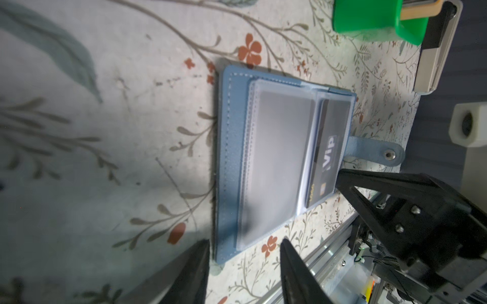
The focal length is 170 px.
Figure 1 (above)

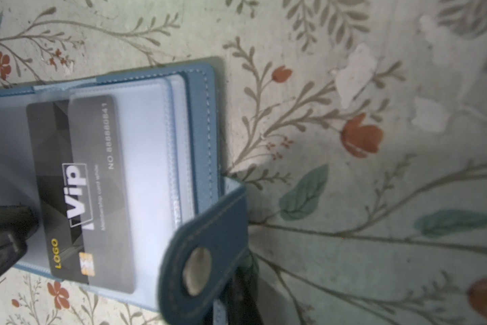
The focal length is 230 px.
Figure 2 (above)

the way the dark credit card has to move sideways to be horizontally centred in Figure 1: left.
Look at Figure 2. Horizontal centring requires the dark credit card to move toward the right.
